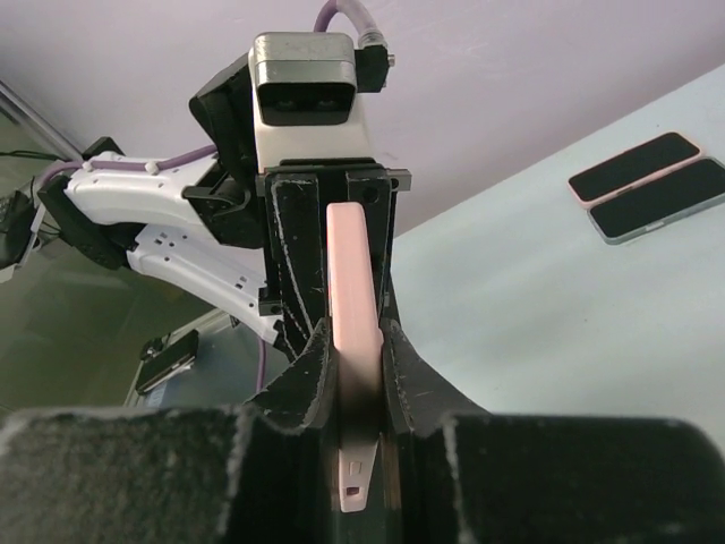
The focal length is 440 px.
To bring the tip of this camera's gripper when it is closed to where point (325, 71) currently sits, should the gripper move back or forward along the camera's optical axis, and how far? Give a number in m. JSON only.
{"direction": "forward", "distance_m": 0.032}

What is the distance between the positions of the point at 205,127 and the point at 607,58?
2.149ft

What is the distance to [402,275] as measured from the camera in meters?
0.71

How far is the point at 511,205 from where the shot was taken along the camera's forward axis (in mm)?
680

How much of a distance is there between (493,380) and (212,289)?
33.7cm

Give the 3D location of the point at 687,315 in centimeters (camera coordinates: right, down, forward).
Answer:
(31.5, 4.0, 43.2)

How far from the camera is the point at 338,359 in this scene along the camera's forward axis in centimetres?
10.6

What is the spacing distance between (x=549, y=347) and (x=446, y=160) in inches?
15.43

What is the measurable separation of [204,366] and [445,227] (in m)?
0.51

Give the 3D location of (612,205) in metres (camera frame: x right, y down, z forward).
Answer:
(0.313, -0.089, 0.561)

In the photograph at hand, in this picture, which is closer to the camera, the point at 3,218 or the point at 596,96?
the point at 3,218

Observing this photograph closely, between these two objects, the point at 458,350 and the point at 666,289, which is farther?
the point at 458,350

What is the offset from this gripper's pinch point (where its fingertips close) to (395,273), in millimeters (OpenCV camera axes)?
(47, -19, 574)

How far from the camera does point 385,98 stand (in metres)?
0.69

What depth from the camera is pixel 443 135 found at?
730 millimetres

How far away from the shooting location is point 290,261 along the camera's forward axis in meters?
0.21

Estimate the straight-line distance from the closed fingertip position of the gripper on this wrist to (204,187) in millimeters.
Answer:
268

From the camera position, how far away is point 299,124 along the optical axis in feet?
0.69

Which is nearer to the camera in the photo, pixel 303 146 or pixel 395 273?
pixel 303 146

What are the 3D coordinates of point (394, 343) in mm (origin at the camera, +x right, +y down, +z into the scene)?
(7, 18, 114)

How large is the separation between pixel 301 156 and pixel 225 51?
0.53 m

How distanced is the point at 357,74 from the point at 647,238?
46.0cm

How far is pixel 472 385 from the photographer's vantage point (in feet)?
1.67

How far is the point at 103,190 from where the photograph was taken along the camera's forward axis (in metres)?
0.41

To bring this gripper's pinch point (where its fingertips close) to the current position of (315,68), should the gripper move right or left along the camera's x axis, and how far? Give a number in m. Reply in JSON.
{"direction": "left", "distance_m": 0.020}

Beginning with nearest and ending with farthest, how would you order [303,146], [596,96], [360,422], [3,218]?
[360,422], [303,146], [3,218], [596,96]

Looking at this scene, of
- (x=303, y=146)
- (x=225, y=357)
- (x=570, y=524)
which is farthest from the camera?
(x=225, y=357)
